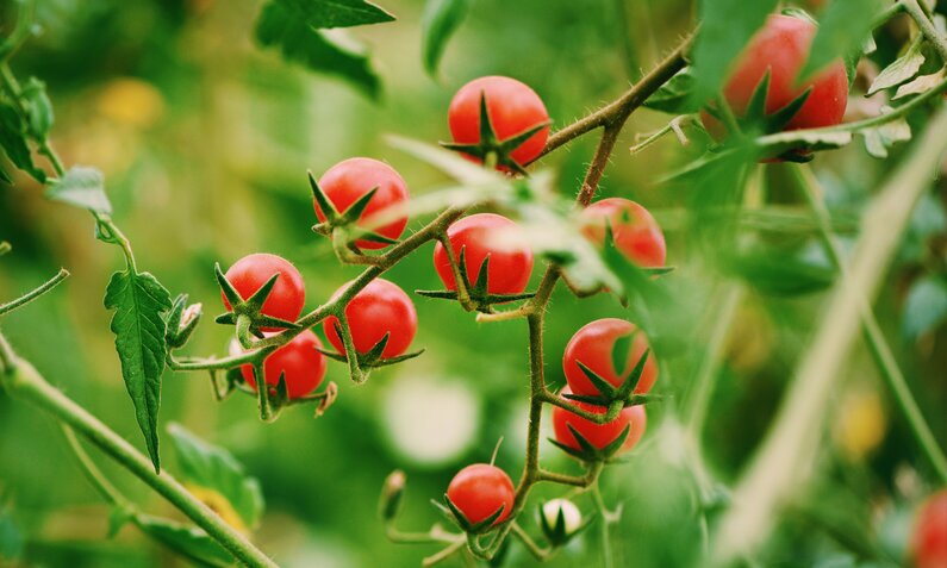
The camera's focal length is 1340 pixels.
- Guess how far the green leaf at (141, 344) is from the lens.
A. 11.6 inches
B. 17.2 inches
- A
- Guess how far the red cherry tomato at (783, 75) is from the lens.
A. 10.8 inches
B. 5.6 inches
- A
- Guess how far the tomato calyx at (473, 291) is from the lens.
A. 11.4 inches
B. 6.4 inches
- A
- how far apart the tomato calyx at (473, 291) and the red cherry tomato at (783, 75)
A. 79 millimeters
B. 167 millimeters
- A
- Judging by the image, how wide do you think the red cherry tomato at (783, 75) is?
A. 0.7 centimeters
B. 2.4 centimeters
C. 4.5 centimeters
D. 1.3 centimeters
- B
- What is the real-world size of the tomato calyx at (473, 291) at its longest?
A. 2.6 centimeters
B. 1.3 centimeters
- A
